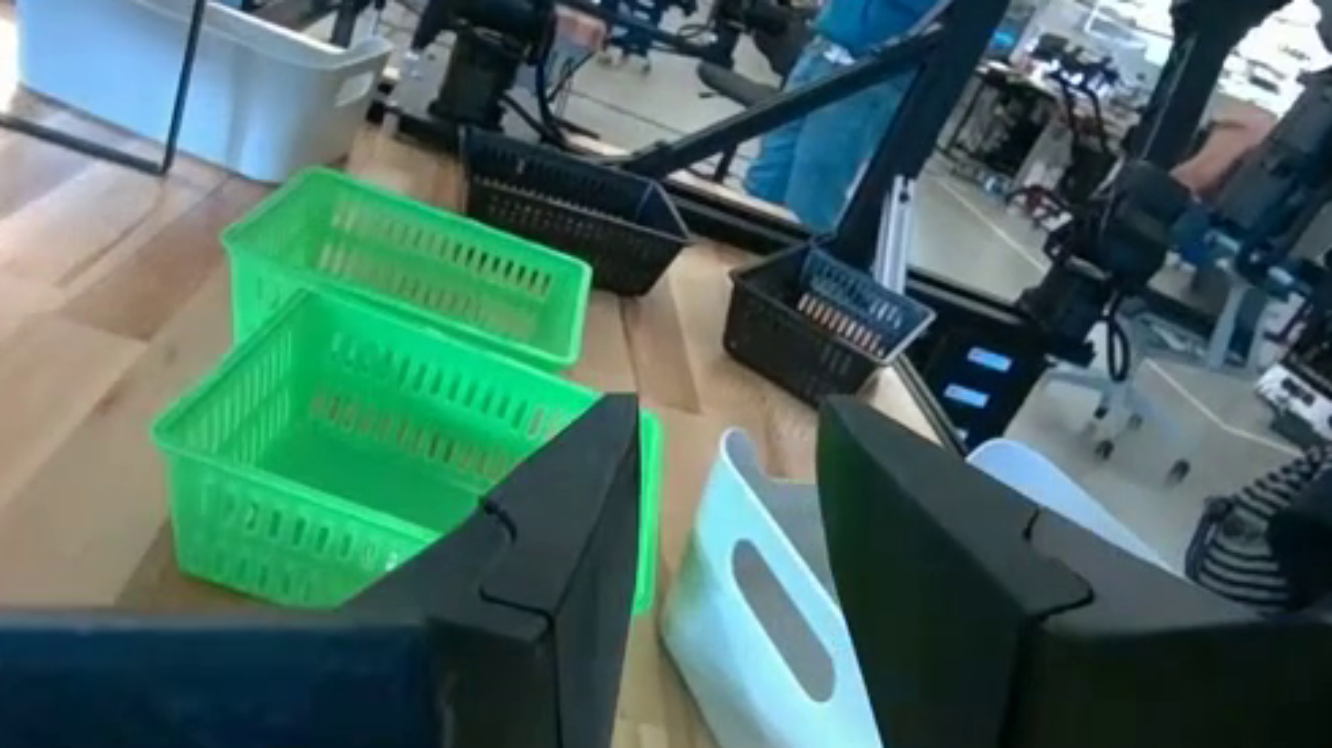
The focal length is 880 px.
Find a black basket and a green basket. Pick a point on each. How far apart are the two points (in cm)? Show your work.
Black basket: at (564, 208), depth ≈ 57.0 cm
Green basket: at (341, 238), depth ≈ 45.8 cm
Gap across the image ≈ 10.7 cm
Depth gap = 57.0 − 45.8 = 11.2 cm
Straight-line distance = √(gap across the image² + depth gap²) = √(10.7² + 11.2²) = 15.5 cm
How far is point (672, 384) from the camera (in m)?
0.517
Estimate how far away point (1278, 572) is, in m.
1.301
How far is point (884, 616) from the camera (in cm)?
8.3
